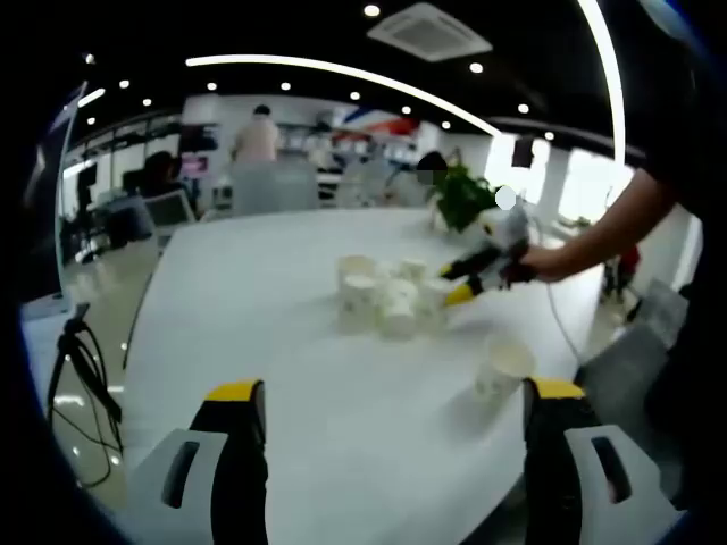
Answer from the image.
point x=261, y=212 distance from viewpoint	98.8cm
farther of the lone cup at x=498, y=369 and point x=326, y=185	point x=326, y=185
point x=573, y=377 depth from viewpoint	32.2cm
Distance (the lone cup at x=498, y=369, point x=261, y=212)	111.5cm
